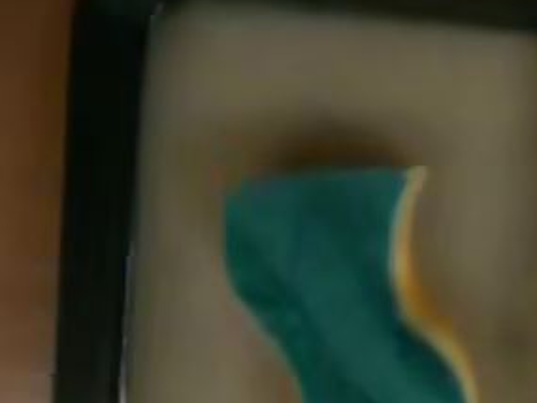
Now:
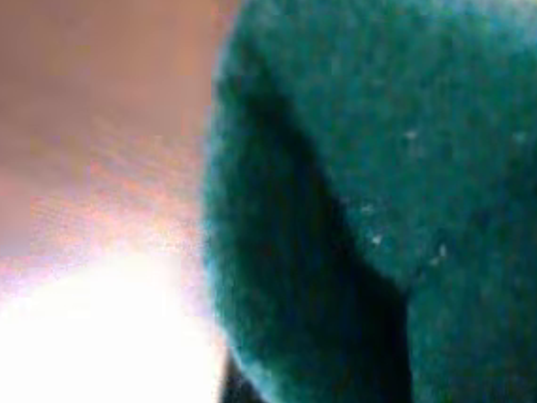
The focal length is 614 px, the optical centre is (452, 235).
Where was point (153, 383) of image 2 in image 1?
out of view
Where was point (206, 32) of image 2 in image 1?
out of view
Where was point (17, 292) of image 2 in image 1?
out of view
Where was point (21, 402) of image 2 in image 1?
out of view
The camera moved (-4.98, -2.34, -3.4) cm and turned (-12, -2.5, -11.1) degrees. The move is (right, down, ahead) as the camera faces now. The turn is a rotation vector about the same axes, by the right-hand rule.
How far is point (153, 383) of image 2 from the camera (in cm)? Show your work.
In image 1: out of view, so can't triangulate
Depth ≈ 30.8 cm
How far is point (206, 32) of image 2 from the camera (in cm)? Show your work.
In image 1: out of view, so can't triangulate
Depth ≈ 26.7 cm
